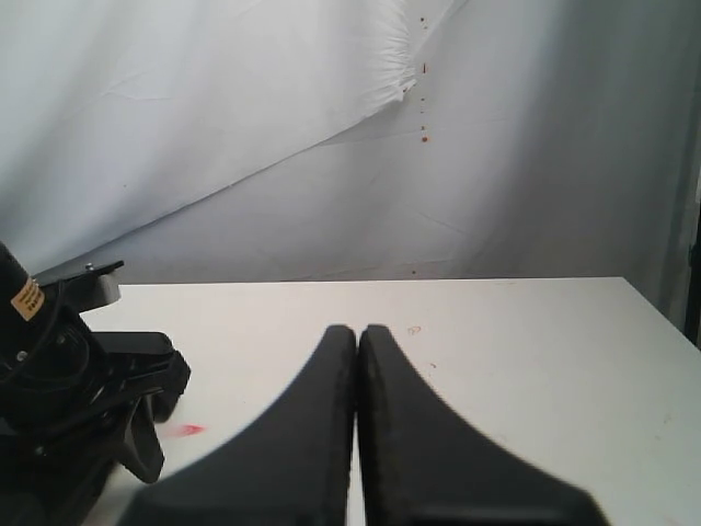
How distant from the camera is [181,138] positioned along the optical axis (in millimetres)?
914

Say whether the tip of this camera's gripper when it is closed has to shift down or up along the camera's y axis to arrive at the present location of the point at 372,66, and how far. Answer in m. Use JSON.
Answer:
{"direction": "up", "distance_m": 0.317}

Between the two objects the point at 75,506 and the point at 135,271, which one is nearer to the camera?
the point at 75,506

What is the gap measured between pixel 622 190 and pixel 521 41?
0.321 meters

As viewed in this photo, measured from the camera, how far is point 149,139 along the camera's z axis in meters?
0.913

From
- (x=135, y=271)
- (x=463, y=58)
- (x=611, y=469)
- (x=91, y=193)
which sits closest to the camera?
(x=611, y=469)

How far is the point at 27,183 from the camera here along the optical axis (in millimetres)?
935

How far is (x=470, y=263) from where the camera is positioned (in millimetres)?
1010

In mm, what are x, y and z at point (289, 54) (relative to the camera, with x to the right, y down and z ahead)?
(-96, -300, 869)

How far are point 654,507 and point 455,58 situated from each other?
70.2 centimetres

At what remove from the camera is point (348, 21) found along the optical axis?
85.3 cm

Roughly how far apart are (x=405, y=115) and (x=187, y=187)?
39.8 cm

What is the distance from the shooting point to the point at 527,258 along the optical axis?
100.9 cm

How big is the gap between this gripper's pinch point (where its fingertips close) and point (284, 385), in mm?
405

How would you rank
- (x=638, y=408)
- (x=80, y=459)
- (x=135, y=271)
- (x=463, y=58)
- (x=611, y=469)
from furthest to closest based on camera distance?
(x=135, y=271) > (x=463, y=58) > (x=638, y=408) > (x=611, y=469) > (x=80, y=459)

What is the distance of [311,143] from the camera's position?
92.3 centimetres

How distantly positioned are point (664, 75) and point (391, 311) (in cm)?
63.8

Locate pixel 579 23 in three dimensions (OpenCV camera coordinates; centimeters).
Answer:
(36.6, -34.6, 86.6)

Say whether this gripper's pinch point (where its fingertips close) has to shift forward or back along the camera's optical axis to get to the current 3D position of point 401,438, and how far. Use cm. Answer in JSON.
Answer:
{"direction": "back", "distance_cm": 4.9}

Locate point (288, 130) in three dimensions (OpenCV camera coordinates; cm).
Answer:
(-10.3, -18.7, 91.5)

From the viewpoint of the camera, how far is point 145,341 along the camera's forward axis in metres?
0.482

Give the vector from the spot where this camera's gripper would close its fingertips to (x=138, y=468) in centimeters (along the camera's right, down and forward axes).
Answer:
(-13.6, 11.1, 22.8)

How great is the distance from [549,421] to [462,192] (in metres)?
0.563

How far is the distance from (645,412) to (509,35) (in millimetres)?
626

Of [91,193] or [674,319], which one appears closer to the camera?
[91,193]

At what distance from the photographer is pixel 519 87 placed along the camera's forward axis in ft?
2.954

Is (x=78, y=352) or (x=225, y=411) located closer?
(x=78, y=352)
